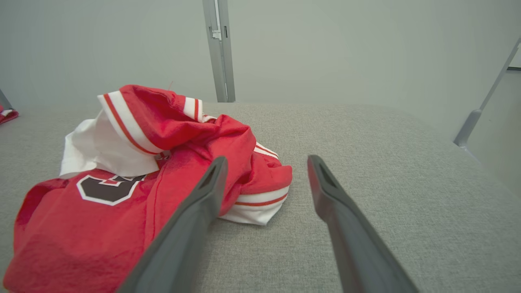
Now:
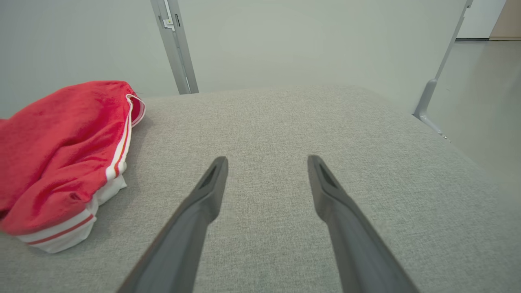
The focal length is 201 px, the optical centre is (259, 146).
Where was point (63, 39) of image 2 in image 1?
[120, 40]
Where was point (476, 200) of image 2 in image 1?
out of view
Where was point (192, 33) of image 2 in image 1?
[237, 45]
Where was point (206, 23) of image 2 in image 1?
[251, 36]
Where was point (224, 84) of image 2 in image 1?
[260, 94]
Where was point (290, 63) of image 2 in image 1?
[329, 80]
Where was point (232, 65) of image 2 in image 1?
[270, 77]
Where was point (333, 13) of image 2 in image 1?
[379, 34]
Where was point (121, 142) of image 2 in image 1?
moved
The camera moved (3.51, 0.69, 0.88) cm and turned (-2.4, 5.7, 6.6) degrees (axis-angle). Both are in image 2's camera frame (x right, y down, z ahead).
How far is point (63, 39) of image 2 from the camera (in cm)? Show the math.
Match in image 1: (120, 40)
Lens distortion: too large to triangulate
Depth ≈ 60.2 cm
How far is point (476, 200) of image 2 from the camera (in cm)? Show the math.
Match in image 1: out of view, so can't triangulate
Depth ≈ 19.9 cm
